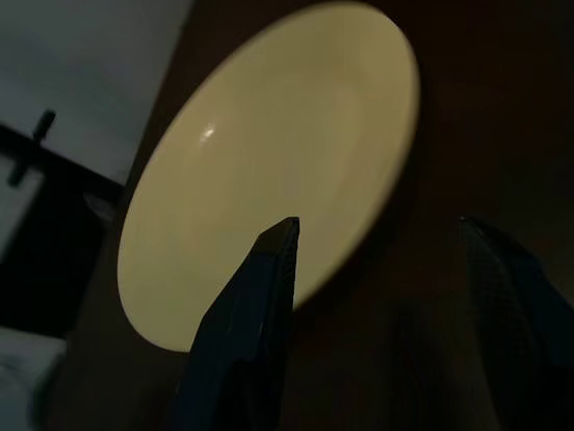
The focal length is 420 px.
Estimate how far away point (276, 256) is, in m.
0.083
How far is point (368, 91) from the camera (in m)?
0.208
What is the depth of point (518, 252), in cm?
8.6
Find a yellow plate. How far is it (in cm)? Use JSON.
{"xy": [298, 128], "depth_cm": 24.0}
